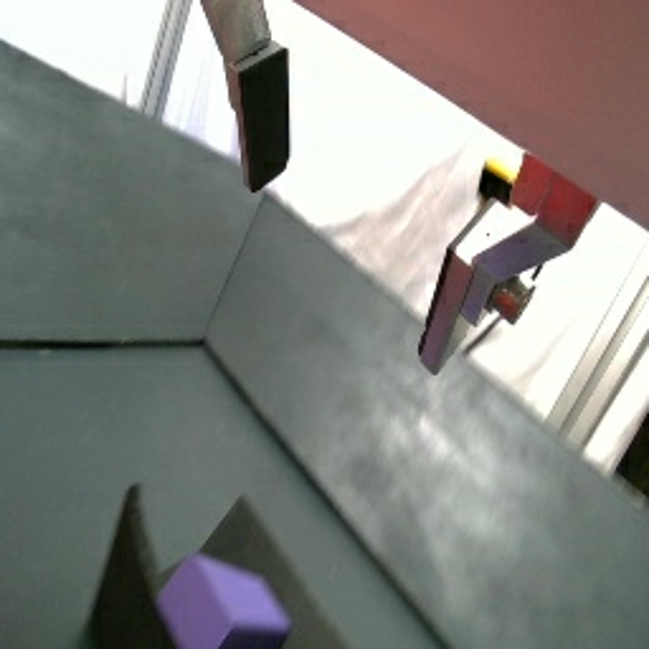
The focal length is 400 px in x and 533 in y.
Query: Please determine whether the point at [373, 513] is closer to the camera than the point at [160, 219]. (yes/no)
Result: Yes
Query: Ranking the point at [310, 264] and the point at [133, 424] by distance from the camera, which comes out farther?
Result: point at [310, 264]
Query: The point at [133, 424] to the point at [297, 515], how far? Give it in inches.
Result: 6
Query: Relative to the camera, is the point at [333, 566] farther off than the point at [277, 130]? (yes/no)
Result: Yes
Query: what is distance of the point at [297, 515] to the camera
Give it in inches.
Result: 15
